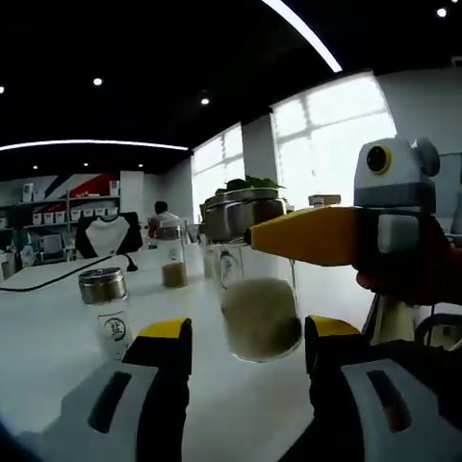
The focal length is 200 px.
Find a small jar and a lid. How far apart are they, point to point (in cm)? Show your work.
Small jar: at (255, 283), depth ≈ 9.0 cm
Lid: at (101, 286), depth ≈ 12.2 cm
Difference across the image ≈ 12.0 cm
Depth difference = 12.2 - 9.0 = 3.2 cm
Total distance = √(difference across the image² + depth difference²) = √(12.0² + 3.2²) = 12.4 cm
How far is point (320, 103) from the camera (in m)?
2.24
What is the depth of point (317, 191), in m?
2.45
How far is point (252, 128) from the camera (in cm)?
305.4
